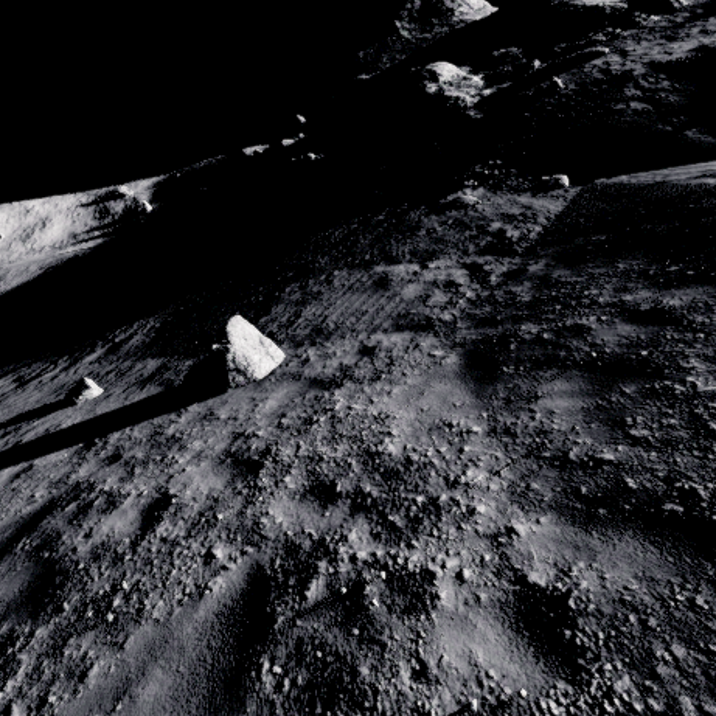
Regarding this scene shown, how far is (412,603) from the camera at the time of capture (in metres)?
3.05

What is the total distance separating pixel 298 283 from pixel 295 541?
11.4 m

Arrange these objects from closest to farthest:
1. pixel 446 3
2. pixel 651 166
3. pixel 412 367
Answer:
1. pixel 412 367
2. pixel 651 166
3. pixel 446 3

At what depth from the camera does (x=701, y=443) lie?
3487 mm

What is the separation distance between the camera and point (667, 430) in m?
3.75

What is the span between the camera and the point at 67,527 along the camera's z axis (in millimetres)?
5508

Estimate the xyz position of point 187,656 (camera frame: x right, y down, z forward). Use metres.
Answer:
(-1.14, 1.99, 3.19)

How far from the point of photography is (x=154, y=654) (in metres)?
3.29

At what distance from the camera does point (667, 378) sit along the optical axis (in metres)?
4.38

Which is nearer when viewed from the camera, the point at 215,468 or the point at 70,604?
the point at 70,604

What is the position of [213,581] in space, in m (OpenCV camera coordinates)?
(-1.14, 1.77, 3.82)

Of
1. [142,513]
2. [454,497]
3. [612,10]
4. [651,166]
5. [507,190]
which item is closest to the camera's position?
[454,497]

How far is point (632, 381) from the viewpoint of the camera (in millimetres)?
4548

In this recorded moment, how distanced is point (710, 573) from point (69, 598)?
4.79 meters

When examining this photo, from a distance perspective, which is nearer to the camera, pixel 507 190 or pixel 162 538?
pixel 162 538

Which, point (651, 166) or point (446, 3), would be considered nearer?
point (651, 166)

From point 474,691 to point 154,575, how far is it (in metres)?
2.88

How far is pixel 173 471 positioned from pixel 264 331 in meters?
6.19

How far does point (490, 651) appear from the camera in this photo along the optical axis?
259cm

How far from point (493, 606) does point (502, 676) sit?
1.47 feet

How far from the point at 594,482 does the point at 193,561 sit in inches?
130

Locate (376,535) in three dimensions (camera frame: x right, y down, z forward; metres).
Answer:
(0.15, 1.39, 3.78)

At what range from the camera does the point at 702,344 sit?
4651 mm
